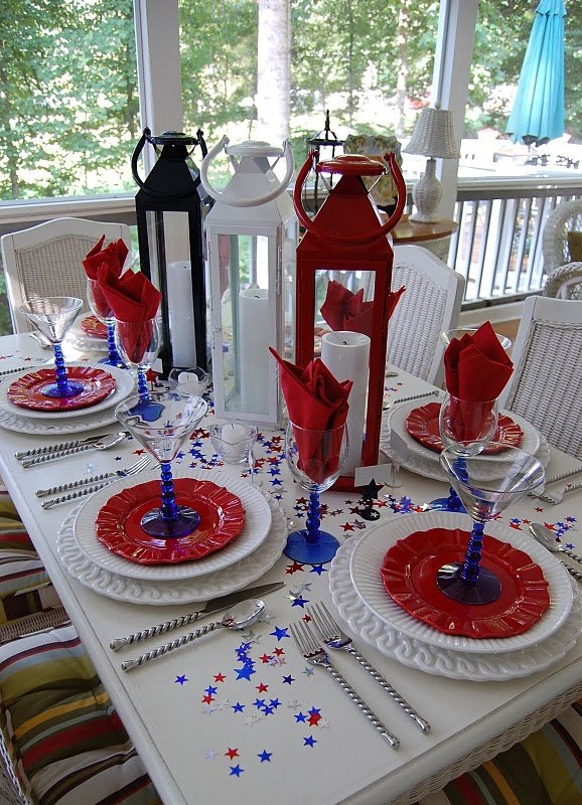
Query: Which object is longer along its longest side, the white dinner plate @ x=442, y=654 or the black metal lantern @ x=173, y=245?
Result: the black metal lantern
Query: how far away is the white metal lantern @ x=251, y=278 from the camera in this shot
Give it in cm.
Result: 184 centimetres
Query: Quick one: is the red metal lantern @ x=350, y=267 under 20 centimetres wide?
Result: yes
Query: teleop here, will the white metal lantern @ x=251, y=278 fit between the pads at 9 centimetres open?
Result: no
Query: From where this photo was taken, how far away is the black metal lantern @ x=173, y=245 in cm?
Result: 202 centimetres
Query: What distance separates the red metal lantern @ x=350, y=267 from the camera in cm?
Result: 160 centimetres
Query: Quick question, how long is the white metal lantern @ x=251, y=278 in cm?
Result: 50 centimetres
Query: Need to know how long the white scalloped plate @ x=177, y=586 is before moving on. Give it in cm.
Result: 29 centimetres
